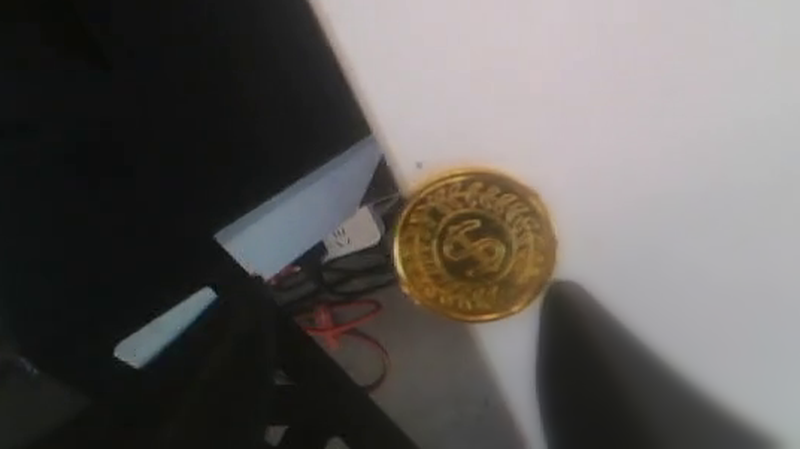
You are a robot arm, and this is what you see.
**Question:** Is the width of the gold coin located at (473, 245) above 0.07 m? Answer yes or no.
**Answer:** no

